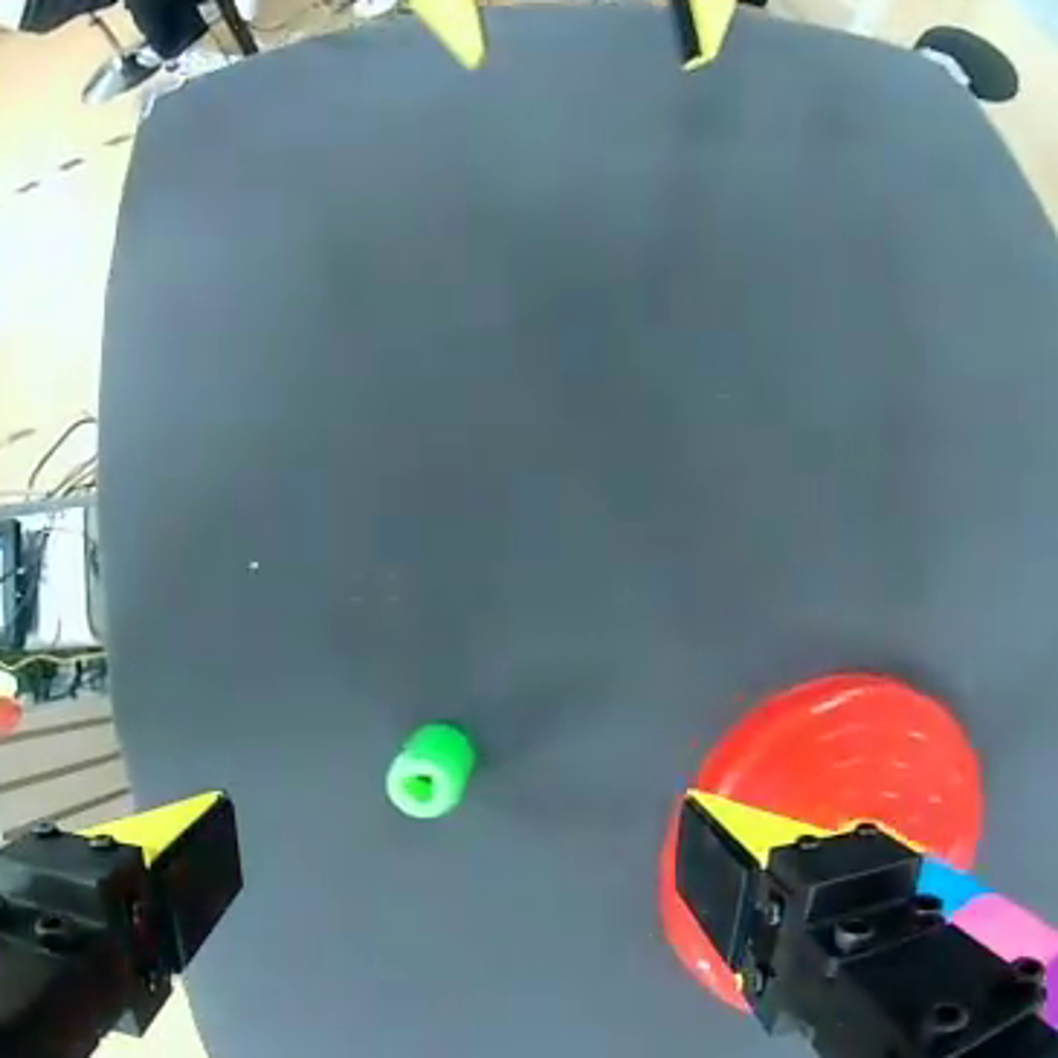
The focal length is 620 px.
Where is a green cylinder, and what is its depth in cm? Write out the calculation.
Position in the image: (430, 769)
Opposite edges: (403, 748), (466, 795)
Apparent size = √((466 - 403)² + (795 - 748)²) = 79 px
Real size ≈ 2.7 cm
Distance from the camera = focal length × real size / apparent size = 620 × 2.7 / 79 = 21.2 cm
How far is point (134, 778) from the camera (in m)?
0.27
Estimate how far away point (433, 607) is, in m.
0.26
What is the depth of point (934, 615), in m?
0.23
